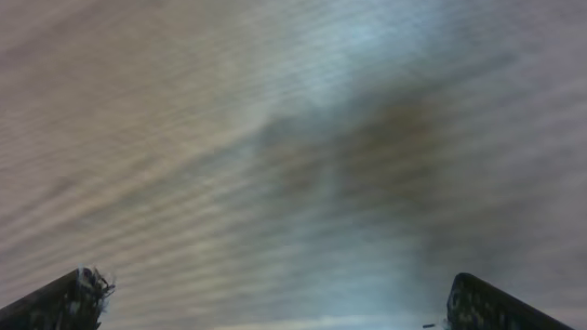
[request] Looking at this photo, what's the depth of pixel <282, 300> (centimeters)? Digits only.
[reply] 21.1
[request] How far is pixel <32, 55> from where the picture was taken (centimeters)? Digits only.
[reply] 21.6
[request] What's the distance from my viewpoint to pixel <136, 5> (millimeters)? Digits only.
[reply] 193
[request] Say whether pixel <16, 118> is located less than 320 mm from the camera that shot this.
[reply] yes
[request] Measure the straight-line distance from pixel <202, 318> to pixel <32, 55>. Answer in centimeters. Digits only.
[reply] 20.2
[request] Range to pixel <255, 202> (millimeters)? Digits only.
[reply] 201
